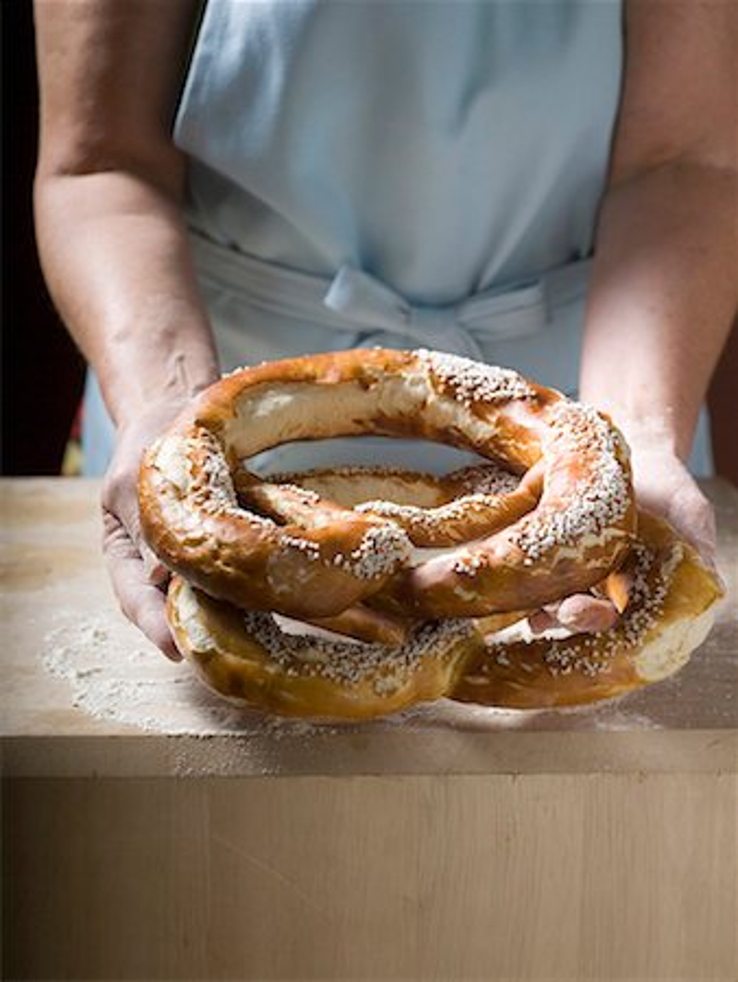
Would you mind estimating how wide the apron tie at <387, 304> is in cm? 3 cm
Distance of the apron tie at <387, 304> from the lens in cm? 167 cm
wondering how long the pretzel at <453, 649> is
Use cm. 26 cm
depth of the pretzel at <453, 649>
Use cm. 131 cm
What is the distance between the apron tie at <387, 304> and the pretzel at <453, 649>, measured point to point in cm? 41 cm
